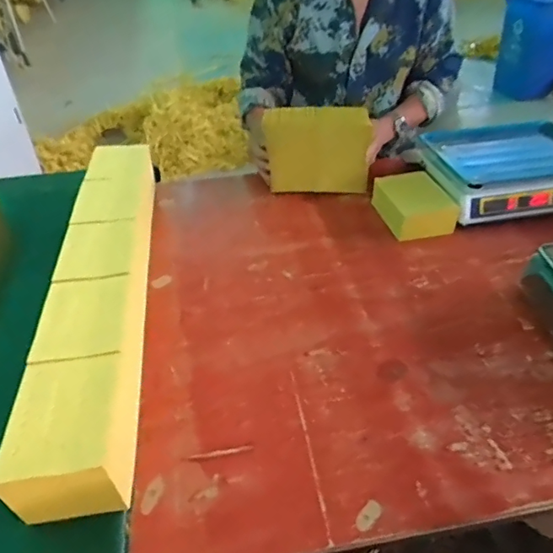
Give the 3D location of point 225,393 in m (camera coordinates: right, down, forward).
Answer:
(-0.074, 0.170, 0.727)

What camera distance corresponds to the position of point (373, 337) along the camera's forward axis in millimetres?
803

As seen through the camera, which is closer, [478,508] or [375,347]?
[478,508]

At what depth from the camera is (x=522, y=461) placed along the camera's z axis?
2.055ft

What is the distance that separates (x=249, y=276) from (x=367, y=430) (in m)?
0.37

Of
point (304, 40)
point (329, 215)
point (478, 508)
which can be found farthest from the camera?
point (304, 40)

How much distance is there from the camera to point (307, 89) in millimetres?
1289

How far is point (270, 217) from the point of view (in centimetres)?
108.6

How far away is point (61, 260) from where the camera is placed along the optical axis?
0.78 m

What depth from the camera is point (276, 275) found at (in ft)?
3.07

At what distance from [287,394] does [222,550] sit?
0.747ft

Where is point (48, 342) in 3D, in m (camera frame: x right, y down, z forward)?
(-0.298, 0.086, 0.652)

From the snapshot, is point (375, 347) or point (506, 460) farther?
point (375, 347)

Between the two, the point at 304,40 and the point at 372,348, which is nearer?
the point at 372,348

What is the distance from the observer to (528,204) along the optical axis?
1.06 meters

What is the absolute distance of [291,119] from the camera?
1051 millimetres

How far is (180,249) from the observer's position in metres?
1.01

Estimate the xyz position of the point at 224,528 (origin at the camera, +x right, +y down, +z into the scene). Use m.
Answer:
(-0.060, 0.292, 0.580)

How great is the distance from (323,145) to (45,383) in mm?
735

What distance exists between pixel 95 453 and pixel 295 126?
768 mm

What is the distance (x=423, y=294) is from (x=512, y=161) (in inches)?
17.64

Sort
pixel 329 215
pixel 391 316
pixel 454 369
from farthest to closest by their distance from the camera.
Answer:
pixel 329 215 > pixel 391 316 > pixel 454 369

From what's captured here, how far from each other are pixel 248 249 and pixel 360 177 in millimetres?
311
